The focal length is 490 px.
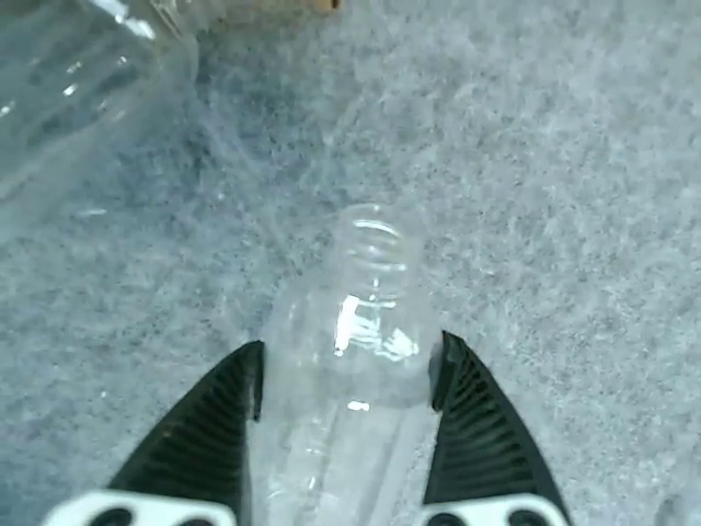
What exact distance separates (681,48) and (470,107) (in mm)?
85

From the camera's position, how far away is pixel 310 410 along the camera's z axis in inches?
6.10

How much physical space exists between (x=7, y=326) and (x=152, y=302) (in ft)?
0.140

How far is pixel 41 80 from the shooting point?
144mm

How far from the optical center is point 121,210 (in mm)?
153

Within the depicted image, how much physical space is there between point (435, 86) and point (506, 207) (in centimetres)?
4.9

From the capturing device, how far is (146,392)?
16.1 cm

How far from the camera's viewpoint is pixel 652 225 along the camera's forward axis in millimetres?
187

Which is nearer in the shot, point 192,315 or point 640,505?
point 192,315

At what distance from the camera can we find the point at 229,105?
0.505ft

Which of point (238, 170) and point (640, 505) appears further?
point (640, 505)

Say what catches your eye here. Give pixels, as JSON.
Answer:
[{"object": "open-necked clear bottle", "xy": [368, 262]}]

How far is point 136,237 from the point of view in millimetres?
154

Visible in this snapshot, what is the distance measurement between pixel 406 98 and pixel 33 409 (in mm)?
155

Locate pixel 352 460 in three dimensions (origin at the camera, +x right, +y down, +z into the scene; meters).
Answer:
(-0.004, 0.064, 0.161)

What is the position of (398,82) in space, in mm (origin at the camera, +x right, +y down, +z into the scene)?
(11, -59, 163)

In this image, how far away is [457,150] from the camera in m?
0.169
